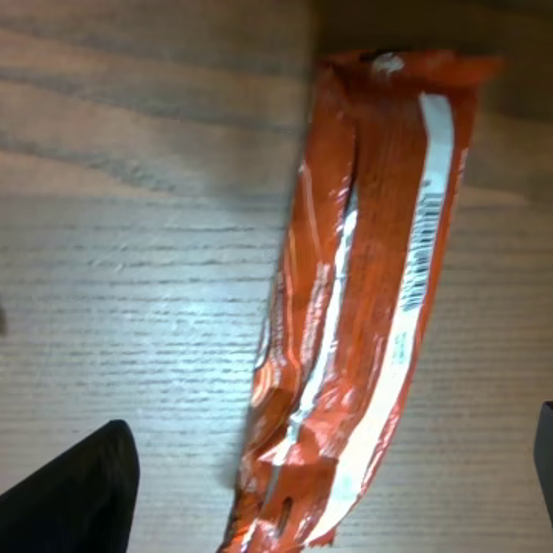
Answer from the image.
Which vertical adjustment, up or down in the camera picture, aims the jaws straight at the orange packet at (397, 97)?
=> Up
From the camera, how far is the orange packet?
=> Approximately 0.11 meters
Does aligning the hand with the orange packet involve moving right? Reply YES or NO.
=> YES
